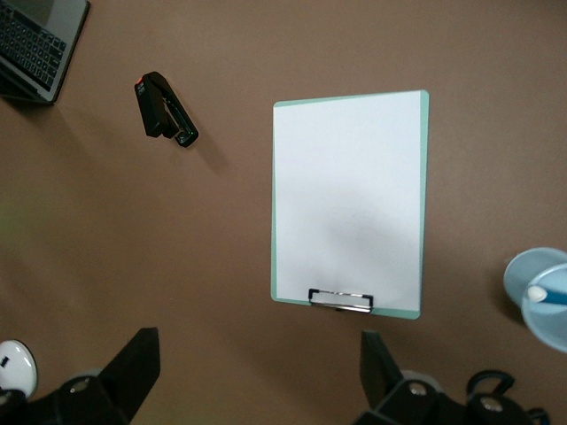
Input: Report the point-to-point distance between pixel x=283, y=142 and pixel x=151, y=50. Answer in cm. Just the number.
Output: 30.9
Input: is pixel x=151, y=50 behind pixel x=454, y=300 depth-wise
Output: yes
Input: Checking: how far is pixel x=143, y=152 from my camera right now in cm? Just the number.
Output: 62.5
